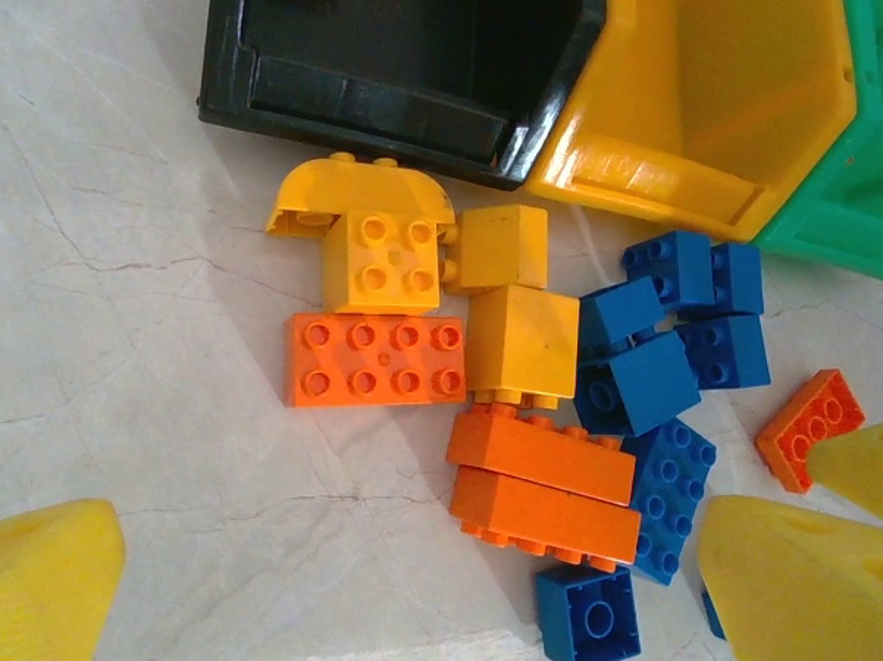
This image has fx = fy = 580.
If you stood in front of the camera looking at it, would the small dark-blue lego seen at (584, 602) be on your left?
yes
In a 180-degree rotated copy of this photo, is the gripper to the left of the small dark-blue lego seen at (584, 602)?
no
